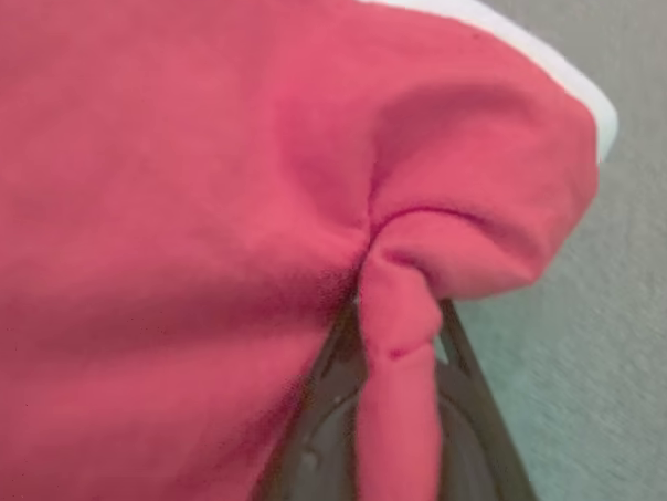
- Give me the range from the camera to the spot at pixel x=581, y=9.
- About 21.8 centimeters from the camera.
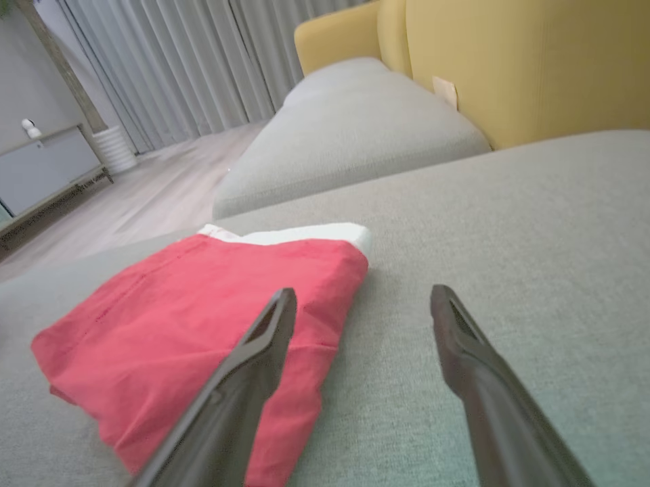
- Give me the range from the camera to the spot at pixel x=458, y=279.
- About 21.0 centimeters from the camera.
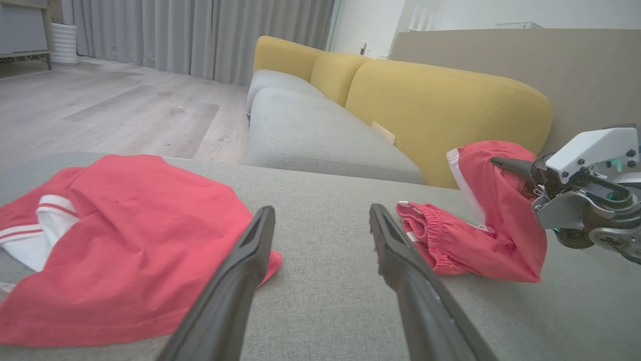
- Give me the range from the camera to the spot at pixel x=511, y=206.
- About 27.2 centimeters from the camera.
